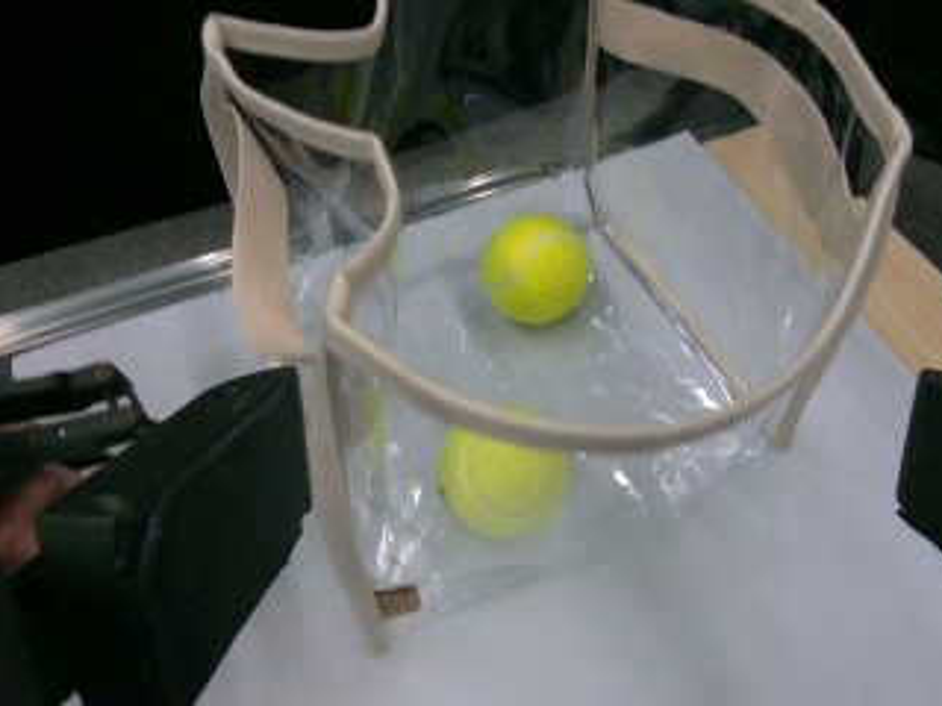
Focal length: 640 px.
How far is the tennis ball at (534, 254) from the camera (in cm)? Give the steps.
True size ~ 6.4 cm
Opposite edges: (534, 216), (534, 322)
Apparent size = 322 - 216 = 106 px
Distance from the camera = focal length * true size / apparent size = 640 * 6.4 / 106 = 38.6 cm
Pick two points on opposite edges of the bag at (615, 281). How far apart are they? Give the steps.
True size ~ 21.2 cm
Opposite edges: (247, 340), (884, 239)
Apparent size = sqrt((884 - 247)**2 + (340 - 239)**2) = 645 px
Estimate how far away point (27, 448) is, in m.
0.251
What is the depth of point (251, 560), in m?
0.074
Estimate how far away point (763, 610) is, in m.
0.317
